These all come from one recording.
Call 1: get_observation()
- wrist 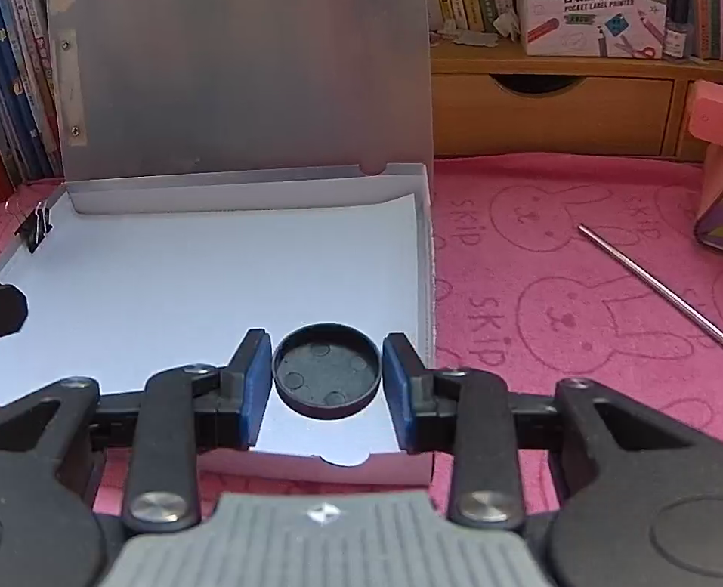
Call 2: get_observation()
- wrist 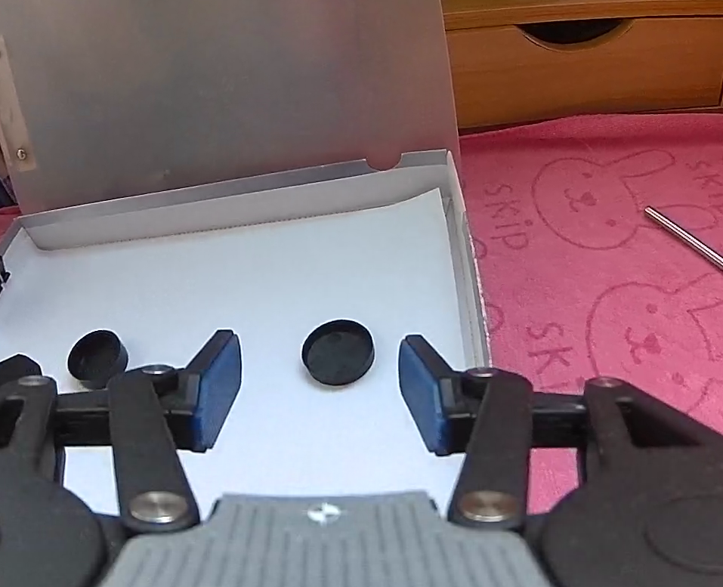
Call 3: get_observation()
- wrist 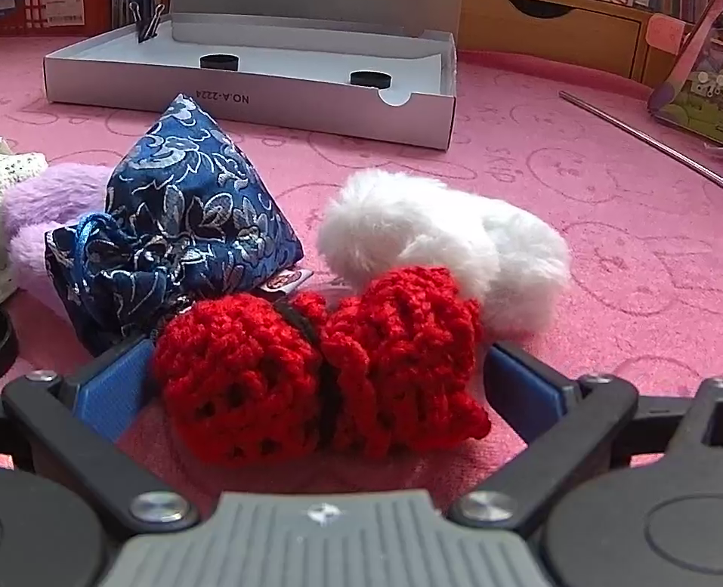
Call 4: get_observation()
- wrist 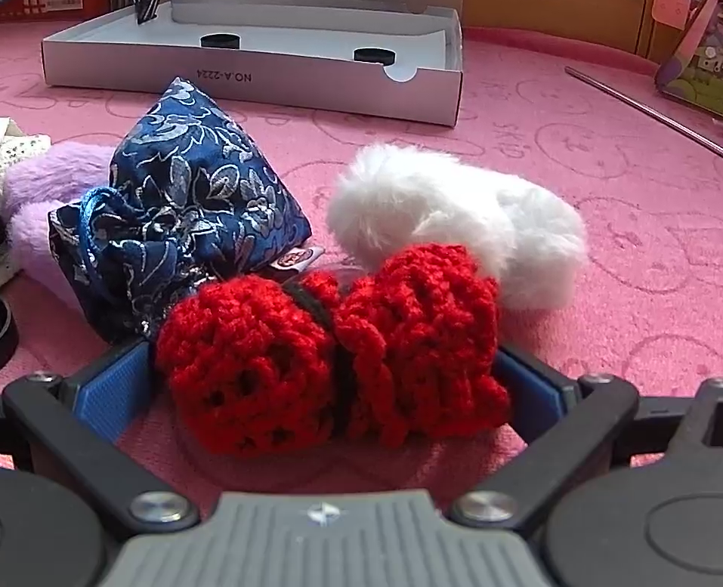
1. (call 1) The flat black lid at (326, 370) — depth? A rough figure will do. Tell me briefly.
15 centimeters.
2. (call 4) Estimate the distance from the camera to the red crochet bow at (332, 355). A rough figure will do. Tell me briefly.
I'd say 12 centimeters.
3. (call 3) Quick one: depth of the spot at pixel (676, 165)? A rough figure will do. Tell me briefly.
37 centimeters or so.
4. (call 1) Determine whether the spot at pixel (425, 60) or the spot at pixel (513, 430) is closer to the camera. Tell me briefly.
The spot at pixel (513, 430), I think.
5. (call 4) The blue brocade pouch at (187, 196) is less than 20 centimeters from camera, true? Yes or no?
yes
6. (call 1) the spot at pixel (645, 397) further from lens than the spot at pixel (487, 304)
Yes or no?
no
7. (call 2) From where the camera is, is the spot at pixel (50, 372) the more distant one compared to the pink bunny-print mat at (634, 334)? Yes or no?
yes
